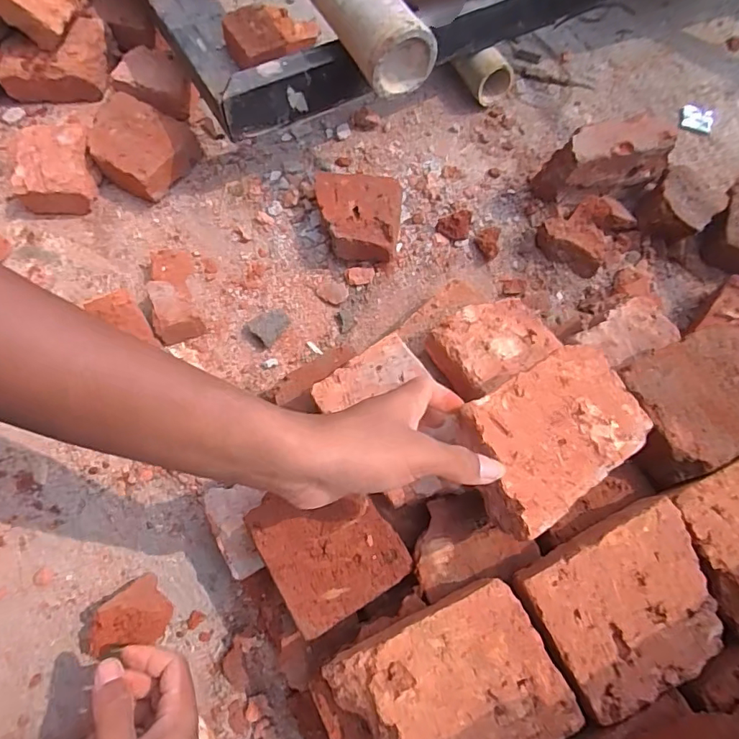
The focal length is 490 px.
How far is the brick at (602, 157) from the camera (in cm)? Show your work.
Opposite edges: (534, 176), (675, 145)
Actual size ≈ 18.6 cm
Size in pixels = √((675 − 534)² + (176 − 145)²) = 144 px
Distance from the camera = focal length × actual size ÷ size in pixels = 490 × 18.6 ÷ 144 = 63.3 cm
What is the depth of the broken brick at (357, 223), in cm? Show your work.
Opposite edges: (357, 173), (357, 262)
Actual size ≈ 11.2 cm
Size in pixels = 262 − 173 = 89 px
Distance from the camera = focal length × actual size ÷ size in pixels = 490 × 11.2 ÷ 89 = 61.7 cm
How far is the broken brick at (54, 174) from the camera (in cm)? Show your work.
Opposite edges: (54, 123), (54, 215)
Actual size ≈ 11.8 cm
Size in pixels = 215 − 123 = 92 px
Distance from the camera = focal length × actual size ÷ size in pixels = 490 × 11.8 ÷ 92 = 62.8 cm
